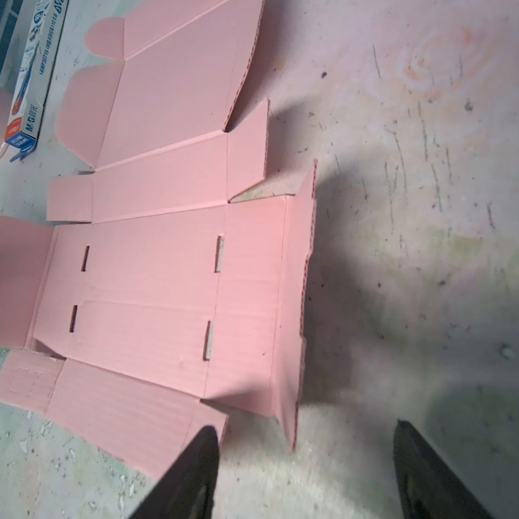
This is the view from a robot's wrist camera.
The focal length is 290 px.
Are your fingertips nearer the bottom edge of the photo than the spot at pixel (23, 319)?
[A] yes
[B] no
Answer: [A]
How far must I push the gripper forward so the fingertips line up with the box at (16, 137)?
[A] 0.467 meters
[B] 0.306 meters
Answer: [B]
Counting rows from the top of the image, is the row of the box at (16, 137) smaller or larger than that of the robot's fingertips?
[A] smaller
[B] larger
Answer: [A]
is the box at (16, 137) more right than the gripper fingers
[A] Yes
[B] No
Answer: [B]
